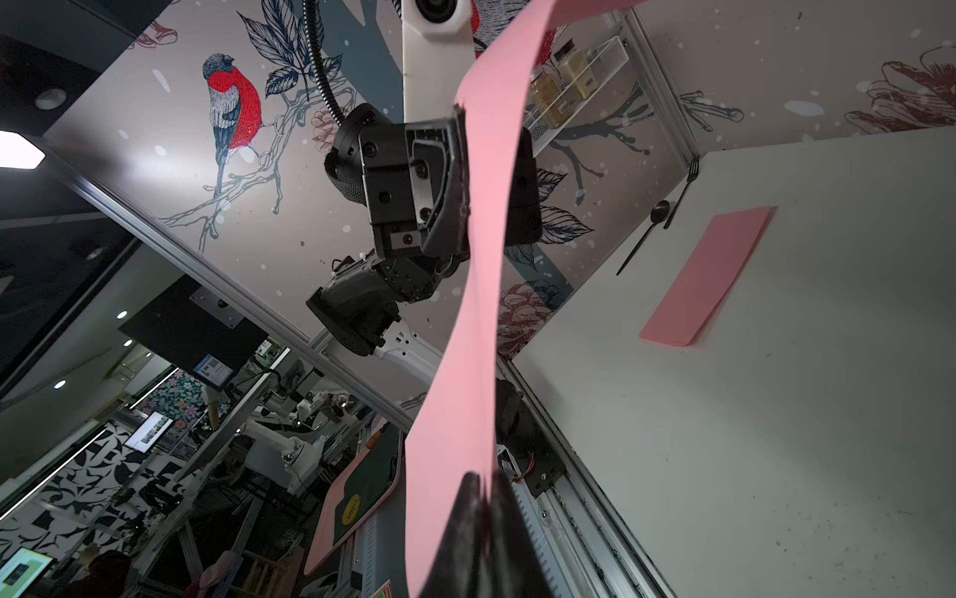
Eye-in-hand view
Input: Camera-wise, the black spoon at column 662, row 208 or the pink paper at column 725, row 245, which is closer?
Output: The pink paper is closest.
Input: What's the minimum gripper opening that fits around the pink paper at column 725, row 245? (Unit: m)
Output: 0.094 meters
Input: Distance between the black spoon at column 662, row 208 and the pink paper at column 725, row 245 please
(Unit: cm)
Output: approx 20.3 centimeters
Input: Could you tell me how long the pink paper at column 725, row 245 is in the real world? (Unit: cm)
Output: I'd say 30.2 centimeters.
